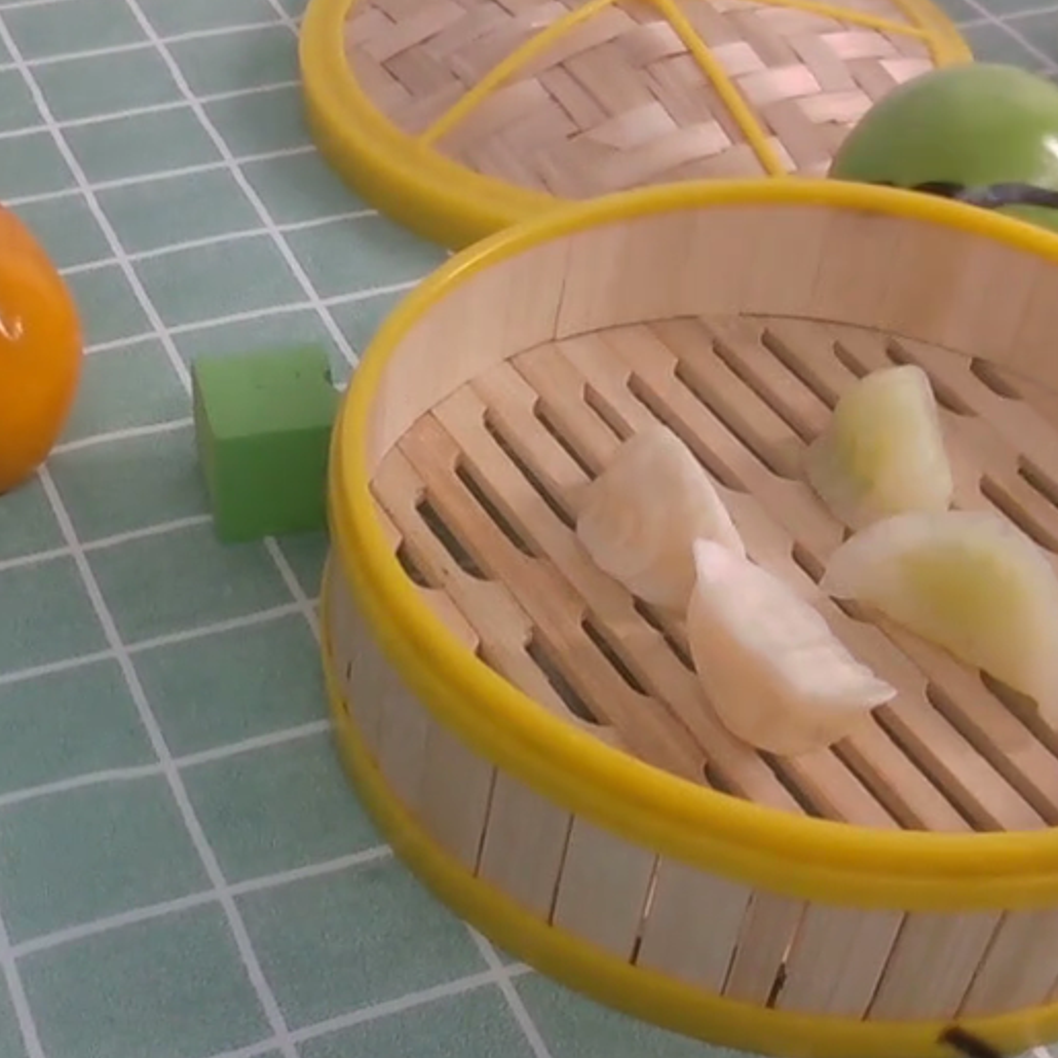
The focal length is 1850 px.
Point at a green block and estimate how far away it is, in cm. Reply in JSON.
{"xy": [259, 393], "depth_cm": 46.7}
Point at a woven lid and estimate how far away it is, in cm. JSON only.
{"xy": [561, 85], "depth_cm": 58.8}
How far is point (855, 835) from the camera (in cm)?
32.6
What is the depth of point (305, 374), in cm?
47.1
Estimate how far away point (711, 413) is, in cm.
46.9
